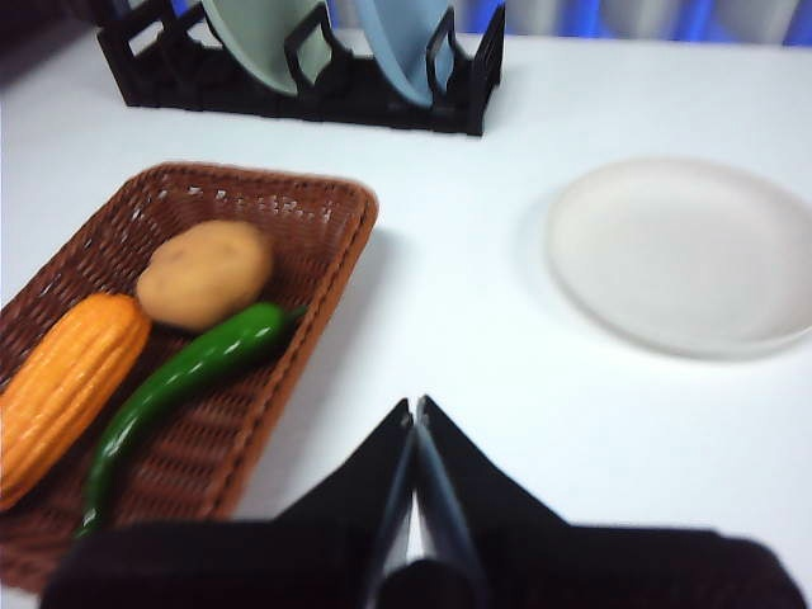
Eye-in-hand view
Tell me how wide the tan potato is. About 63 mm.
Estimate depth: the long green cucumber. Its depth is about 328 mm.
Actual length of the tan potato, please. My estimate is 88 mm.
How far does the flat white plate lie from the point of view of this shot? It's about 431 mm away.
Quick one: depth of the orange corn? Looks like 307 mm.
